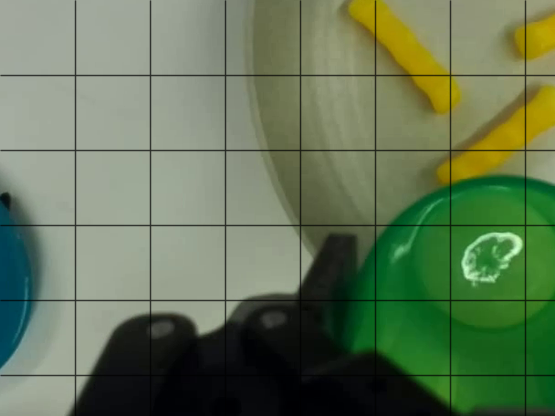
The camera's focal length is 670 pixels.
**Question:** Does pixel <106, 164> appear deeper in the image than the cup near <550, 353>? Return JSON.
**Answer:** {"result": true}

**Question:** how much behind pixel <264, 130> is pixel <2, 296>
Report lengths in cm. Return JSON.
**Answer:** {"result_cm": 6.0}

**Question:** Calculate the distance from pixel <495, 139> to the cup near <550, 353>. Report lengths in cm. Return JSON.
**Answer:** {"result_cm": 11.5}

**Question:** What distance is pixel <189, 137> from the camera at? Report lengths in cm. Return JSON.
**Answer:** {"result_cm": 26.9}

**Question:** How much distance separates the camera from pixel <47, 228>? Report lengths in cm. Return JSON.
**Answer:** {"result_cm": 28.8}

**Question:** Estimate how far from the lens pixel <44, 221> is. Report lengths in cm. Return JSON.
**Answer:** {"result_cm": 28.7}

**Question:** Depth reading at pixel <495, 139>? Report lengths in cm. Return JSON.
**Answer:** {"result_cm": 23.2}

